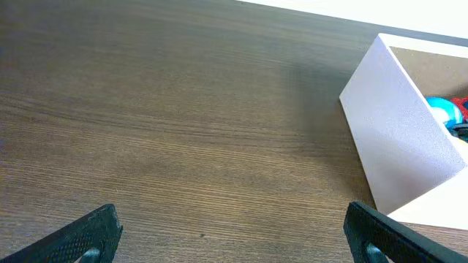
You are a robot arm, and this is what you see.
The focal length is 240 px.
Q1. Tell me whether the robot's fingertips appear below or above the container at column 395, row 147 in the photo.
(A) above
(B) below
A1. B

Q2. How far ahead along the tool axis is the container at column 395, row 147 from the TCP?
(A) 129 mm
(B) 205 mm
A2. A

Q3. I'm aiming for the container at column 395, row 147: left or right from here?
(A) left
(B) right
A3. B

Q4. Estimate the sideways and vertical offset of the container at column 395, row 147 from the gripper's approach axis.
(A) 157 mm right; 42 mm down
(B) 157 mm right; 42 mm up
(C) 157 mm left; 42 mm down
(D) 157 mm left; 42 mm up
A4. A

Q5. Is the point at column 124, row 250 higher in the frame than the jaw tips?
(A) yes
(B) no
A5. B

